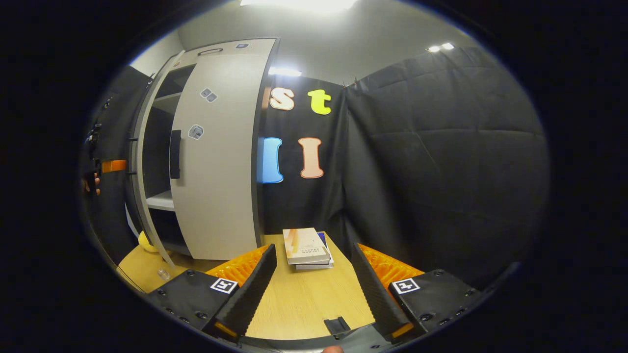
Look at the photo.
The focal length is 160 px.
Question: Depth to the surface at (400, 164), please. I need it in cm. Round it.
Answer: Maybe 74cm.

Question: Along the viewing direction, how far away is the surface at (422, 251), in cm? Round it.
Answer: The depth is 56cm.

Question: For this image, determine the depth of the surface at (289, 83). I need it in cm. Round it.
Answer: Estimated at 101cm.

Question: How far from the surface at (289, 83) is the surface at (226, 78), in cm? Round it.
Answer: It comes to 87cm.

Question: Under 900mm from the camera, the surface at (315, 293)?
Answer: yes

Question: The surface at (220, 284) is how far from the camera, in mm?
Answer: Somewhere near 59mm.

